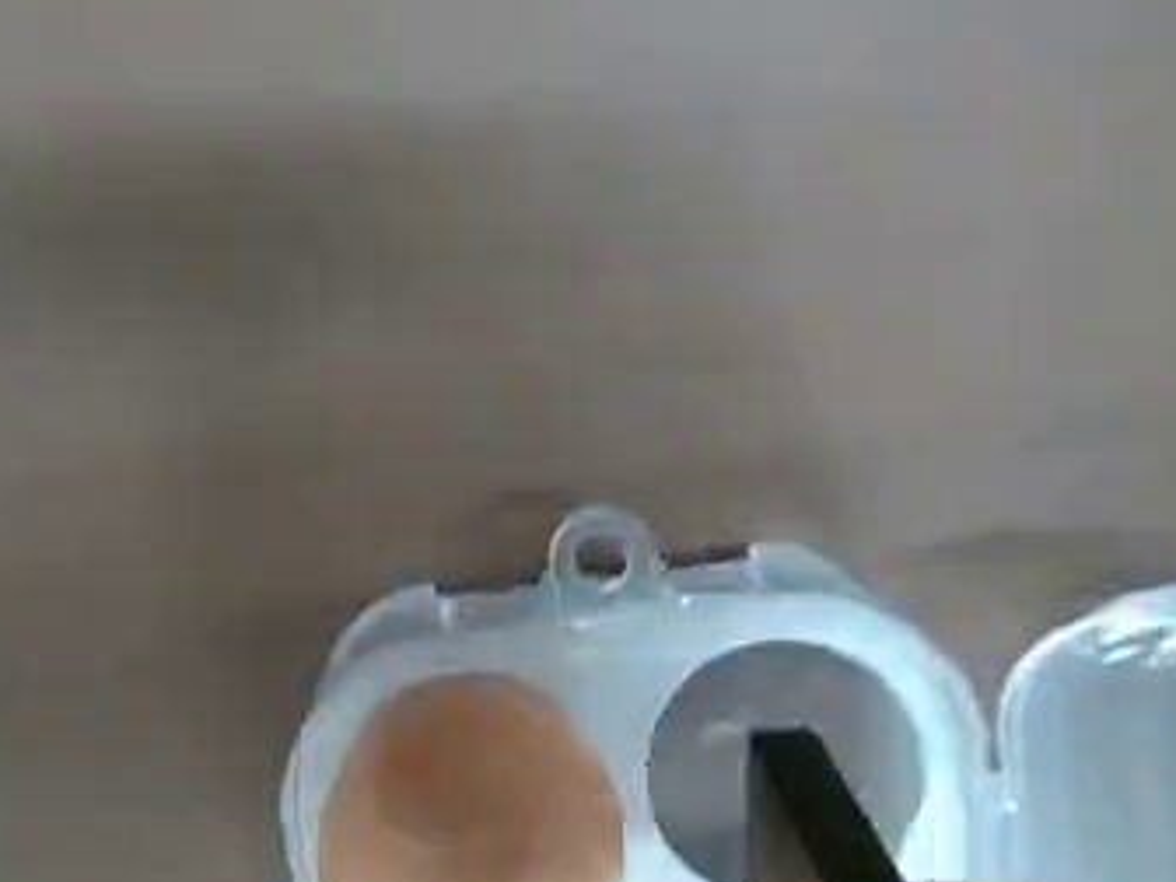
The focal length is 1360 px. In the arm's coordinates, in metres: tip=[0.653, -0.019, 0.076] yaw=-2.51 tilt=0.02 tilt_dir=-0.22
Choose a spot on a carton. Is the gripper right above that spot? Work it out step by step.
Carton: at (670, 624)
Going straight down, the gripper lands at: (392, 549)
Error right in the picture ~ 0.043 m
Error up in the picture ~ -0.003 m
Picture right, in the arm's axes = (cos(yaw), sin(yaw)) = (cos(-2.51), sin(-2.51)) = (-0.807, -0.590)
Picture up, in the arm's axes = (-sin(yaw), cos(yaw)) = (0.590, -0.807)
Move = error right * picture right + error up * picture up = 0.043 * (-0.807, -0.590) + (-0.003) * (0.590, -0.807) = (-0.036, -0.023) m
Goal = tip + move = (0.653, -0.019) + (-0.036, -0.023) = (0.617, -0.042) m
Distance to move = sqrt((-0.036)**2 + (-0.023)**2) = 0.043 m
Lined up (within 0.02 m)? 0.043 >= 0.02, so no
